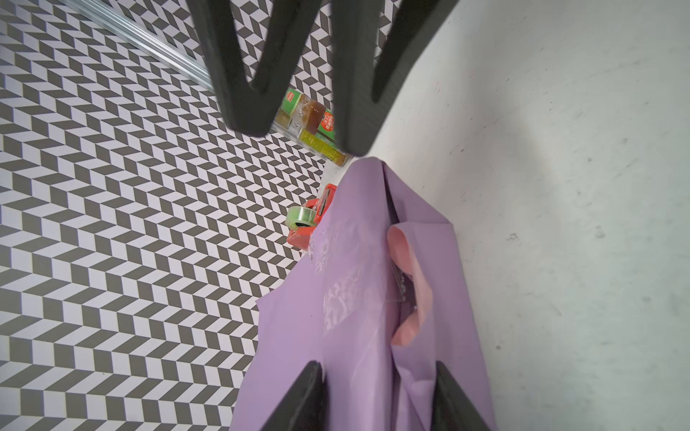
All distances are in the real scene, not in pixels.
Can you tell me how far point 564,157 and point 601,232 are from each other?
44 mm

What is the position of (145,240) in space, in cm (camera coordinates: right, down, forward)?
(-40.4, 1.8, 43.7)

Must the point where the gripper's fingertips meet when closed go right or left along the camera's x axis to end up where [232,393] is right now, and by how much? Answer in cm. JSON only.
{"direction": "left", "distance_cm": 23.3}

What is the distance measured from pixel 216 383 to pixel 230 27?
1.645ft

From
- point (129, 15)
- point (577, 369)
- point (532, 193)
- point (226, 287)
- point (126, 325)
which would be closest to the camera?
point (577, 369)

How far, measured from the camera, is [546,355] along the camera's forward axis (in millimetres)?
103

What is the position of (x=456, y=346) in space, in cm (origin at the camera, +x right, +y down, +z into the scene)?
(4.1, 5.0, 11.2)

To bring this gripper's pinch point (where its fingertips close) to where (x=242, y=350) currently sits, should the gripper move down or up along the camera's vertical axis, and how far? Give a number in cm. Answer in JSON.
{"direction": "down", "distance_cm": 15.9}

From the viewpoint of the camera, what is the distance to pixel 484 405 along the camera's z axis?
106mm

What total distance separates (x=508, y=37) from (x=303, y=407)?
0.270 metres

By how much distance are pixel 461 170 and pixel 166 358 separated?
1.672 feet

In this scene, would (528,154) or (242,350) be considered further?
(242,350)

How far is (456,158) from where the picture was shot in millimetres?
199

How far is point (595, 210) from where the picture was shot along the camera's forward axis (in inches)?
4.19

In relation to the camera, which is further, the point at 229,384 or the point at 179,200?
the point at 179,200

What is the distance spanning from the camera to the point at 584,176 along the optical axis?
0.377 feet

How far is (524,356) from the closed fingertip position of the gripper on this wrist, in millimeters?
73

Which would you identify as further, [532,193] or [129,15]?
[129,15]

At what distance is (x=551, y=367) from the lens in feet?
0.327

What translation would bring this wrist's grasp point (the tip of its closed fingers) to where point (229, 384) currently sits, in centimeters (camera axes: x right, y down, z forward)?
(-24.0, 20.0, 32.4)

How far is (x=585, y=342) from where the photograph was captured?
94mm

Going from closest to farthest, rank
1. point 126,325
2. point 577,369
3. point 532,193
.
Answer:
point 577,369, point 532,193, point 126,325

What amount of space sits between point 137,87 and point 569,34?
2.509 feet

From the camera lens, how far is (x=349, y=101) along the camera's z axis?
0.065 metres

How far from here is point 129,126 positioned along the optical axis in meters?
0.495

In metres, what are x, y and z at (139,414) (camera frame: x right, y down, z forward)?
(-0.336, 0.253, 0.353)

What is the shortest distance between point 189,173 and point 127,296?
0.254 m
